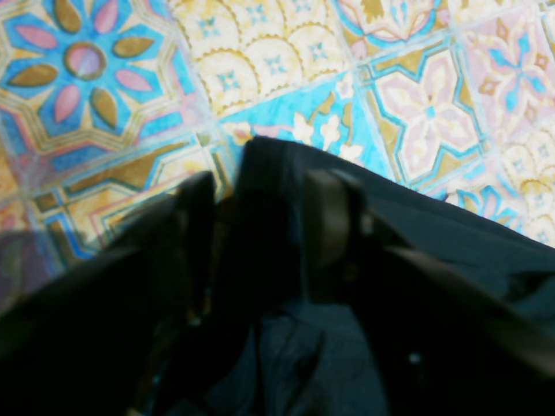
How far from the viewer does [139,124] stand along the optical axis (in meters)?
0.147

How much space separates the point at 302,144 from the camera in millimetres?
171

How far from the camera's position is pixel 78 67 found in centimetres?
14.0

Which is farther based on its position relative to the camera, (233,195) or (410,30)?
(410,30)

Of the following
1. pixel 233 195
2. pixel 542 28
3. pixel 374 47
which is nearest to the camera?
pixel 233 195

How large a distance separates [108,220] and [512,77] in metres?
0.281

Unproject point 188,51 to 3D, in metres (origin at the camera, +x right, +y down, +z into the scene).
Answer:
(-0.045, -0.078, 0.157)

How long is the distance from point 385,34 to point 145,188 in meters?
0.170

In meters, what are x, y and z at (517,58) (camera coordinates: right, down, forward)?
(0.176, -0.110, 0.234)

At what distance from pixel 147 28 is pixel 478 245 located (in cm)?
20.8

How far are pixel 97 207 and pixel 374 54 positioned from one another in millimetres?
177

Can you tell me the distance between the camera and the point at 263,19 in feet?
0.564

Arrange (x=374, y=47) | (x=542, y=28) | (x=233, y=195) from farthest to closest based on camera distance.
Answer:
(x=542, y=28)
(x=374, y=47)
(x=233, y=195)

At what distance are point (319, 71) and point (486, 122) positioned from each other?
127 millimetres

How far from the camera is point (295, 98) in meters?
0.175

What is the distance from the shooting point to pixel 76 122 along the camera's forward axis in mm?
138

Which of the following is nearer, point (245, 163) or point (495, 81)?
point (245, 163)

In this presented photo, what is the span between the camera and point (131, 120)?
5.75 inches

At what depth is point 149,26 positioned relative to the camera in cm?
15.2

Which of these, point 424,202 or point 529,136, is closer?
point 424,202

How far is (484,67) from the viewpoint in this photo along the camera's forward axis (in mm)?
222

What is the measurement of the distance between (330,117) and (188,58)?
8.2 centimetres

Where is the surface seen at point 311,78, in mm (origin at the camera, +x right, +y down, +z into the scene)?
(19, -73, 179)
